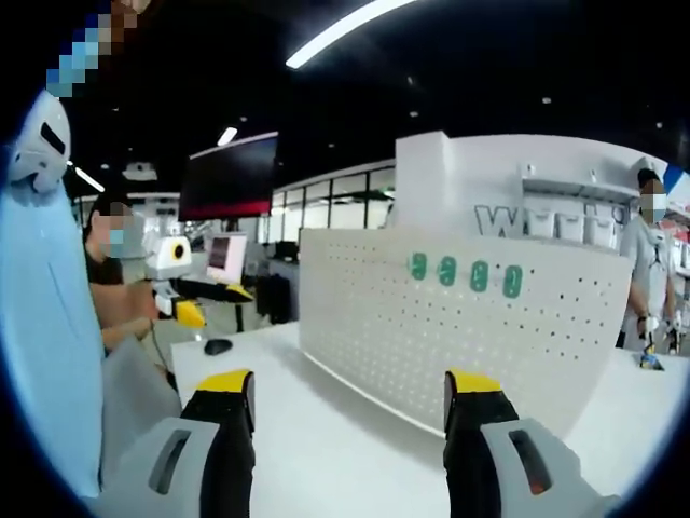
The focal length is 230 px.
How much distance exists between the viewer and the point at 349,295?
490mm

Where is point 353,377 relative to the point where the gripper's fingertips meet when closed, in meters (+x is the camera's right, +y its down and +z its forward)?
(-0.002, 0.205, 0.369)

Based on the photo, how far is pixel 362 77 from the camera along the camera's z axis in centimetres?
165.1

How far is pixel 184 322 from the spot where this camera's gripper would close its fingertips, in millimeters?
205

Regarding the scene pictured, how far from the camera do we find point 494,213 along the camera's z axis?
226.2cm

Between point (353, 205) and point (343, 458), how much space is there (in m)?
4.452

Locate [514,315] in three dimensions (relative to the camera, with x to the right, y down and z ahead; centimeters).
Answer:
(22.9, 6.7, 25.0)

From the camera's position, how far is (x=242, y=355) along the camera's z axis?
591mm

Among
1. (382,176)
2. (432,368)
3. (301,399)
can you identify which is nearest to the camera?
(432,368)

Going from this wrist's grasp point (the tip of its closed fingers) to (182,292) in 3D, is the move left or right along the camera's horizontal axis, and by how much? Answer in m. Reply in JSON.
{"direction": "left", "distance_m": 0.278}

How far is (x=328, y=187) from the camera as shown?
490.5cm

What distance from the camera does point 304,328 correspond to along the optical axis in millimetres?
637

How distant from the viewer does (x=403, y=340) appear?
1.287 feet

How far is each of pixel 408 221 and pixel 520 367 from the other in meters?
2.759

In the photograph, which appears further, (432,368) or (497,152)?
(497,152)

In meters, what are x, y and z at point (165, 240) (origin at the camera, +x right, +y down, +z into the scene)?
(-0.273, -0.040, 0.257)

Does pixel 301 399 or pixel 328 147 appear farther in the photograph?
pixel 328 147

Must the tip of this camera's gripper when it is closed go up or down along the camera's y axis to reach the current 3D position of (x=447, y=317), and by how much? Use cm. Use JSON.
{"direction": "down", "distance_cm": 2.4}

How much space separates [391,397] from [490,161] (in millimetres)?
2891

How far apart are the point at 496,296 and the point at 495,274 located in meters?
0.030

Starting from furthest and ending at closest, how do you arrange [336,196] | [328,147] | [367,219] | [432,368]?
1. [336,196]
2. [367,219]
3. [328,147]
4. [432,368]

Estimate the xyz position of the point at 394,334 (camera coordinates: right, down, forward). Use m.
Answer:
(0.084, 0.125, 0.408)

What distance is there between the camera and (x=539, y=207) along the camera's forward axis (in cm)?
176.8

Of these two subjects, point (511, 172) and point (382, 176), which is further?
point (382, 176)

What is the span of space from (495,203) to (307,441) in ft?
9.322

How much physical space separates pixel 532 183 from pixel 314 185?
4.642m

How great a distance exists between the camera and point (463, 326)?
12.21 inches
